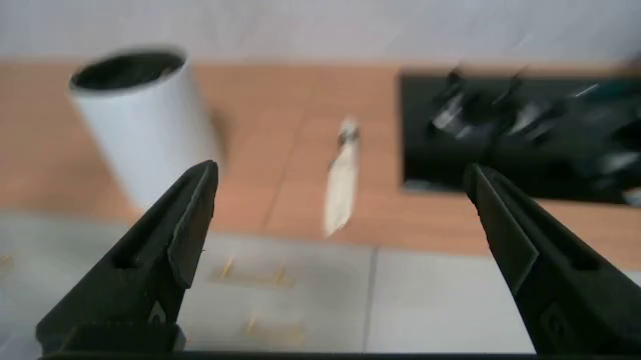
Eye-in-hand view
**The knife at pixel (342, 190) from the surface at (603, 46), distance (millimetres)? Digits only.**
816

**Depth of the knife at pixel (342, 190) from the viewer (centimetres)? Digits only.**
49.3

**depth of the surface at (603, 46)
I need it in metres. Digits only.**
0.799

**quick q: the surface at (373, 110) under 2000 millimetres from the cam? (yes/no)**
yes

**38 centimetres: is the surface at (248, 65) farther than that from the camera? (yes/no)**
yes

